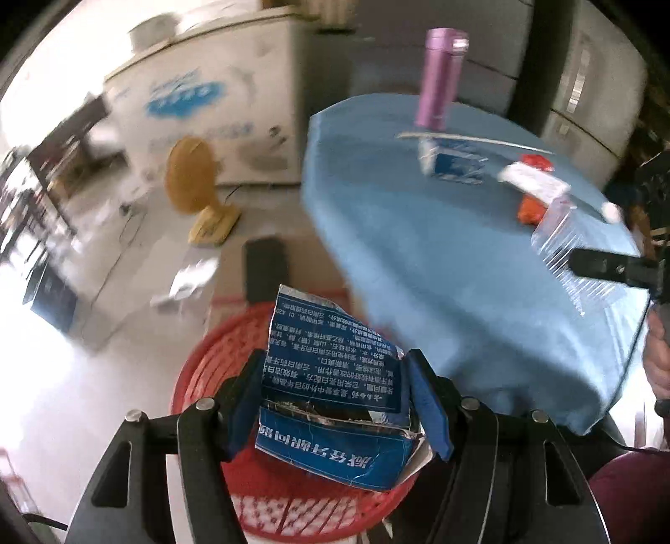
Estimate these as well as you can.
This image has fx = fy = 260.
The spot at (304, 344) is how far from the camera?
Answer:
Its depth is about 10.2 cm.
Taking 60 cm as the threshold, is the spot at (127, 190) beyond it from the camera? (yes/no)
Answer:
Yes.
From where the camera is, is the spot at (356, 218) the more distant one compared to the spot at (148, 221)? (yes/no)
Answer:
No.
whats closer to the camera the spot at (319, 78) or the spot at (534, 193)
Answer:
The spot at (534, 193).
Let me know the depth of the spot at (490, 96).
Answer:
Maybe 58.3 cm.
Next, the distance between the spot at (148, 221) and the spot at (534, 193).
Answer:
159.1 cm
